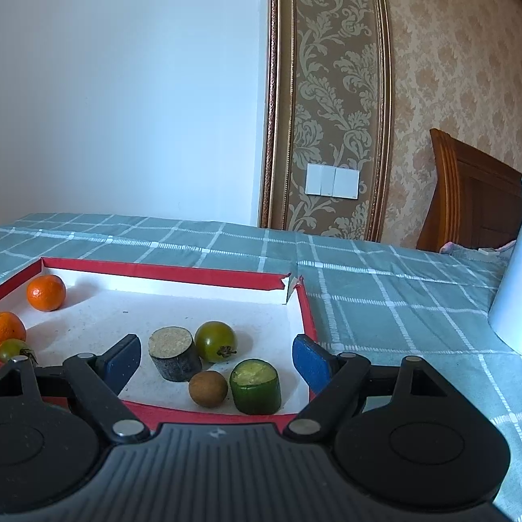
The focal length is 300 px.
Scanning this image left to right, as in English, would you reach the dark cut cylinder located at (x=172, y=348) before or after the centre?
before

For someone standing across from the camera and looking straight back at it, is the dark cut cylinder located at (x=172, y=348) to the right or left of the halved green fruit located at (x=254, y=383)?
right

